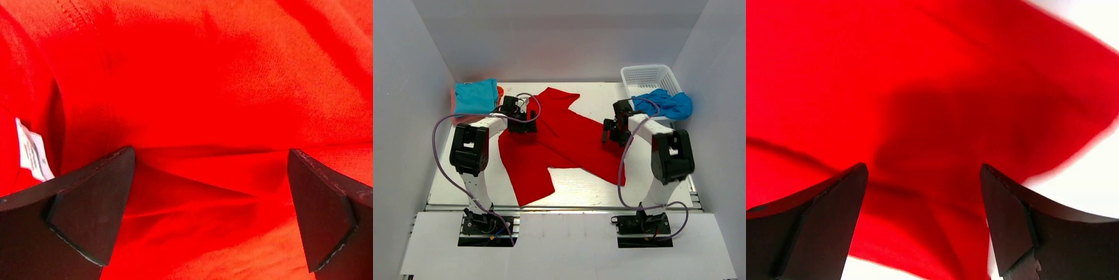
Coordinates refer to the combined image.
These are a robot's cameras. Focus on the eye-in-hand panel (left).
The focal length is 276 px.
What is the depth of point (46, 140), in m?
0.14
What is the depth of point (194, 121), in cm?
15.3
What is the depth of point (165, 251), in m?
0.17
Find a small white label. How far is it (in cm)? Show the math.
Location: (29, 151)
Edge pixels: (19, 153), (43, 145)
Span in pixels = √((43 − 19)² + (153 − 145)²) = 25 px
Real span ≈ 1.3 cm
Distance = focal length × real span ÷ span in pixels = 276 × 1.3 ÷ 25 = 14.4 cm
